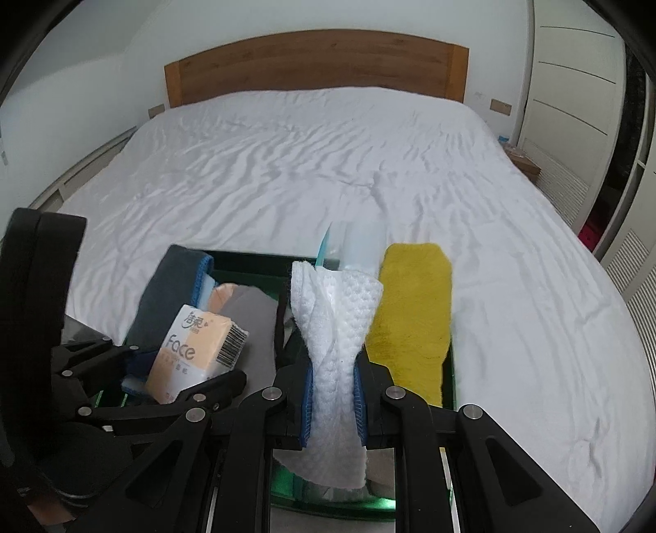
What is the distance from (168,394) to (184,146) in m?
0.827

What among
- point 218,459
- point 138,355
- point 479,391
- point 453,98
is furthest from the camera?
point 453,98

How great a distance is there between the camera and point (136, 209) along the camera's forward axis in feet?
1.198

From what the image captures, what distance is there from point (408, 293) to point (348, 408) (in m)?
0.098

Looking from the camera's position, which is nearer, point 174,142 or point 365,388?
point 365,388

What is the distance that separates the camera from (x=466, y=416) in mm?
60

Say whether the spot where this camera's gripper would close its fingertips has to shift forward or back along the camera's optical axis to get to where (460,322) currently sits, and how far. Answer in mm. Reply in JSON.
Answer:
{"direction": "forward", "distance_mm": 74}

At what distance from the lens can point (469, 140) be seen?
0.585 m

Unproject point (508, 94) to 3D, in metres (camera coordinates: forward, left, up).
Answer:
(0.950, -1.066, 1.111)

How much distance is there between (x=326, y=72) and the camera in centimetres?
99.0

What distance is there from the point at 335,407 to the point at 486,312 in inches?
7.49

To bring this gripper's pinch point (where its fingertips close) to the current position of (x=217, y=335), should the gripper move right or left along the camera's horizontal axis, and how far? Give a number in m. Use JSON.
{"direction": "left", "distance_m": 0.069}

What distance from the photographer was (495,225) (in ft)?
1.002

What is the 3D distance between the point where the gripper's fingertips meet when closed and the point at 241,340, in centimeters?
6.4

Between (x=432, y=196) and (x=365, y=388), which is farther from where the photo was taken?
(x=432, y=196)

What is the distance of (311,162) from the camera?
465 mm

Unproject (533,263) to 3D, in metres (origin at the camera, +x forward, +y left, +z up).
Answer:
(0.251, -0.256, 0.019)

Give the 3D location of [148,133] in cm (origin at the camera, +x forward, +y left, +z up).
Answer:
(77.7, 83.4, 64.9)

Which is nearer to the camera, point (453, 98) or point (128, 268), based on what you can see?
point (128, 268)

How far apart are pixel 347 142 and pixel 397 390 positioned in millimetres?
611

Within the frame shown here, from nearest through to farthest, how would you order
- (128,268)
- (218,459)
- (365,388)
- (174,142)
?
1. (218,459)
2. (365,388)
3. (128,268)
4. (174,142)

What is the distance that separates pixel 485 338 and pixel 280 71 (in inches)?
56.82

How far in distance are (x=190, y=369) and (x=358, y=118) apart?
0.842 metres

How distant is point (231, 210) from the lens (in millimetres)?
339

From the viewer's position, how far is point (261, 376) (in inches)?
6.03

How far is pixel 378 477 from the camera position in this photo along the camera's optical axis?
110 mm

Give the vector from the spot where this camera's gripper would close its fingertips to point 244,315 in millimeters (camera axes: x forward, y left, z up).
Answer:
(46, 65, 9)
